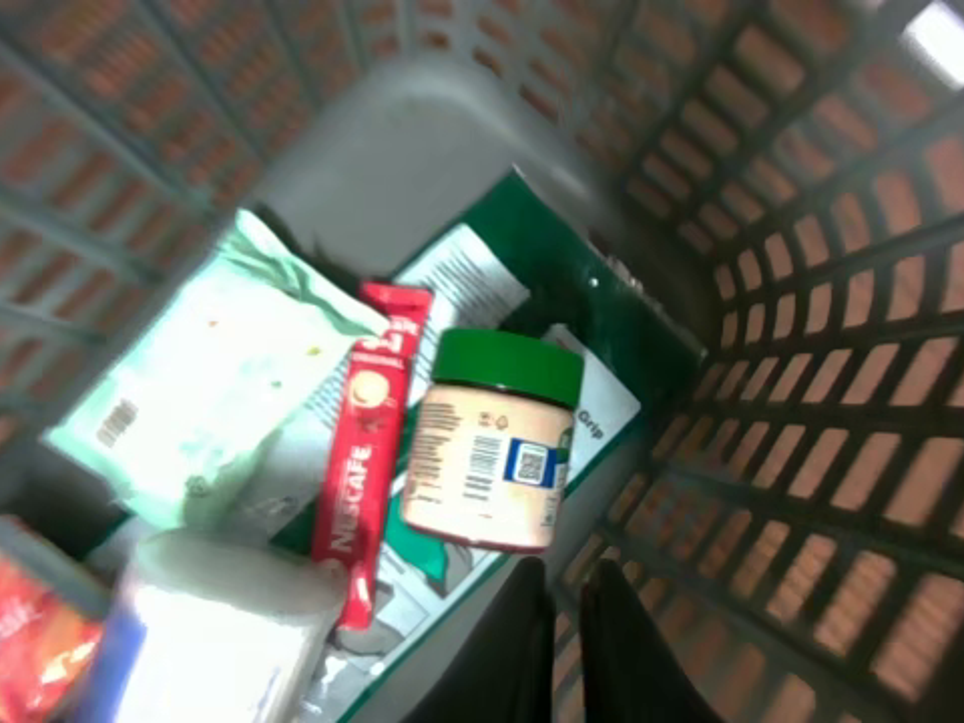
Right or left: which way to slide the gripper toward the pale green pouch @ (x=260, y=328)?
Left

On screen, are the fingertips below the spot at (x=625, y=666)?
No

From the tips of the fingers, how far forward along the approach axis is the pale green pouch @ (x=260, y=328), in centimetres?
Roughly 19.2 centimetres

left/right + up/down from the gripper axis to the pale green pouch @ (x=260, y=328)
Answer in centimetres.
Left: 13.2 centimetres / down: 4.0 centimetres

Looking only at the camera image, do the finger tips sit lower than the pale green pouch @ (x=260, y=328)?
Yes

